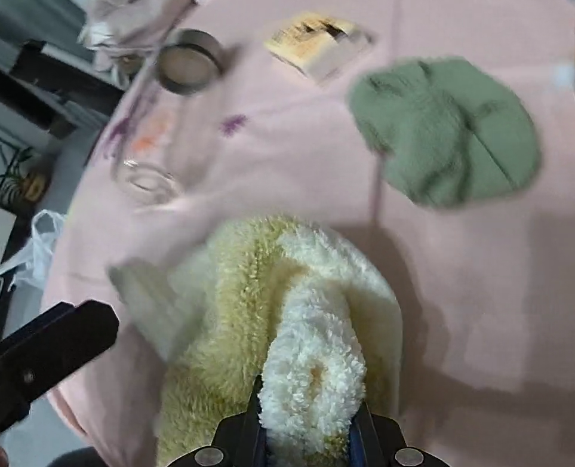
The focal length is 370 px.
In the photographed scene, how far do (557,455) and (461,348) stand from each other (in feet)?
0.19

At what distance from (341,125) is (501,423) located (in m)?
0.18

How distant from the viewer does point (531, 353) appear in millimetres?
109

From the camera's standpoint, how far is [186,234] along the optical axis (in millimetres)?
243

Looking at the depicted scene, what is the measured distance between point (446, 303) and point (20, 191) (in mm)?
2315

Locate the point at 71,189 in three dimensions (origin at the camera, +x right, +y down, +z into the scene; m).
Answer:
(-1.044, -0.253, 1.567)

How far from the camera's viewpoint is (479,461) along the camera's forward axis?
100mm

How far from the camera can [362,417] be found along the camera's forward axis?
0.09 metres

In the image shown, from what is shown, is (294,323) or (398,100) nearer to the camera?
(294,323)

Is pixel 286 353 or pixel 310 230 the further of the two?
pixel 310 230

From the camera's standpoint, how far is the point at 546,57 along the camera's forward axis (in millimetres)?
161

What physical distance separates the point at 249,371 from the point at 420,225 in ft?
0.32

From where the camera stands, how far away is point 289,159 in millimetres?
223

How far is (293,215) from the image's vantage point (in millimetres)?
200

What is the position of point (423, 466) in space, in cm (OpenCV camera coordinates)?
(3.0, 5.1, 6.6)

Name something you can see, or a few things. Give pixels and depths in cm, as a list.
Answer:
- pink tablecloth (520, 291): 12.2 cm

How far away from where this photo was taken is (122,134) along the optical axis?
38.8 cm

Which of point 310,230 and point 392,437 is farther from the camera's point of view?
point 310,230
